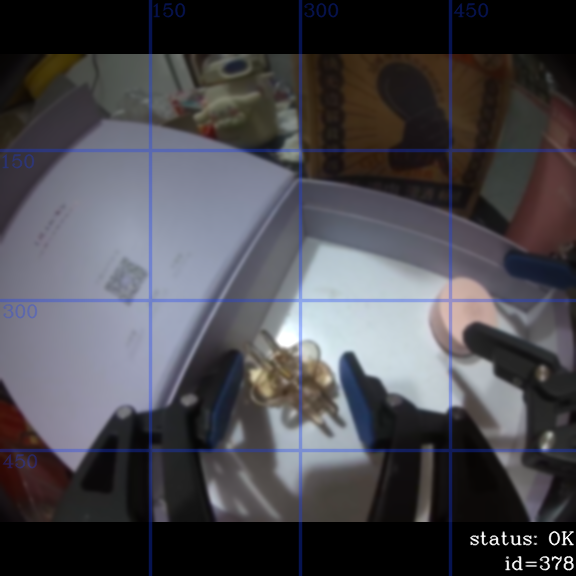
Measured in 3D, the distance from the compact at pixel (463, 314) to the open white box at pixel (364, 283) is seven centimetres.
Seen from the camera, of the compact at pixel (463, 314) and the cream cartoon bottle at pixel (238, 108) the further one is the cream cartoon bottle.
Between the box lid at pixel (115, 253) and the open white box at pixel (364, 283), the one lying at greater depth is the open white box.
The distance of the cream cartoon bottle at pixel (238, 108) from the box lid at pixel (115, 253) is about twenty-four centimetres.
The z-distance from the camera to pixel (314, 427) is eleven centimetres.
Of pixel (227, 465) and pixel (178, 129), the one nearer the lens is pixel (227, 465).
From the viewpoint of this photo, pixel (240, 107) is twenty-one centimetres away.
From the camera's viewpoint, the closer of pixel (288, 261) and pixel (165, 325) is pixel (165, 325).
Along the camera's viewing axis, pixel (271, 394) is ten centimetres out.
